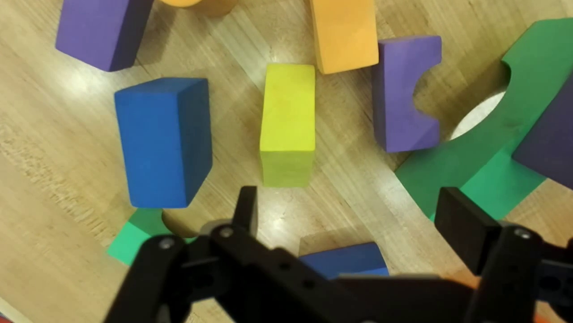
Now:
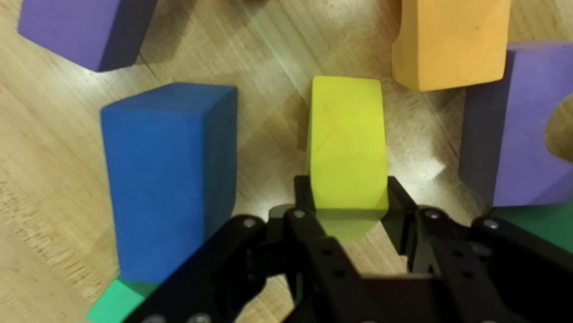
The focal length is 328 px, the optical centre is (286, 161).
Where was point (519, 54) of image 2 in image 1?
[386, 46]
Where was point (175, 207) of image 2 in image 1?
[164, 154]
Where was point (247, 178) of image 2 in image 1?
[220, 146]
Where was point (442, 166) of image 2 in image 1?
[361, 129]
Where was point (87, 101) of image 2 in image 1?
[100, 94]
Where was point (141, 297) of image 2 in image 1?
[147, 235]
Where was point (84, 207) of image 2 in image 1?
[101, 175]
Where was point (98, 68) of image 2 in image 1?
[109, 69]
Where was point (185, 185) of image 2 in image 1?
[169, 139]
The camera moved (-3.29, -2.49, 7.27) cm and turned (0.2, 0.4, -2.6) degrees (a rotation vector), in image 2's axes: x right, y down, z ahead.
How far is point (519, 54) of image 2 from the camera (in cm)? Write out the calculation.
In image 1: (386, 46)
Lens distortion: small
With the camera's turn undone = (386, 46) rotated by (-0.2, -0.4, 2.6) degrees = (388, 52)
Shift in x = 388 - 519 = -131 px
Pixels from centre = 388 - 286 = 102 px
Depth = (focal length · move right - pixels from centre · move ahead) / shift = (328 · (-3.29) - 102 · 7.27) / (-131) = (-1079.12 - 741.54) / (-131) = -1820.66 / (-131) = 13.9 cm
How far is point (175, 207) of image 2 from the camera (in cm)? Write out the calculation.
In image 1: (164, 154)
Lens distortion: small
With the camera's turn undone = (164, 154) rotated by (-0.2, -0.4, 2.6) degrees = (162, 150)
Shift in y = 150 - 207 = -57 px
Pixels from centre = 150 - 161 = -11 px
Depth = (focal length · move down - pixels from centre · move ahead) / shift = (328 · (-2.49) - (-11) · 7.27) / (-57) = (-816.72 - (-79.97)) / (-57) = -736.75 / (-57) = 12.9 cm
